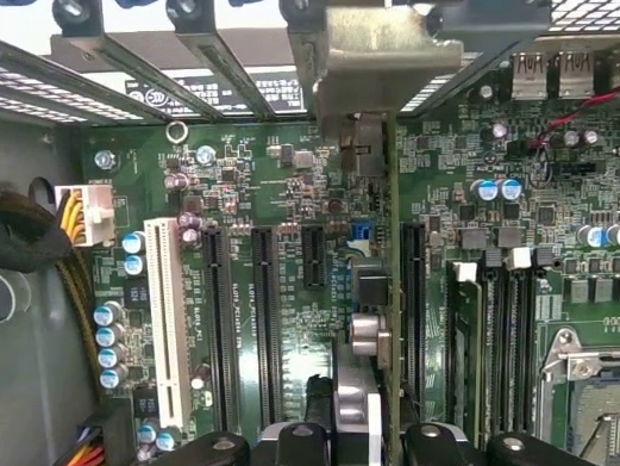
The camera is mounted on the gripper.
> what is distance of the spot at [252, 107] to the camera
171 mm.
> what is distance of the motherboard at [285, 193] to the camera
195 mm.
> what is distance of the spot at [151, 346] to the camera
202 mm.
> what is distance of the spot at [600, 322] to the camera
195 mm.
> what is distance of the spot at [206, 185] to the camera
196 mm.
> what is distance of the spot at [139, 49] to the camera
99 mm.
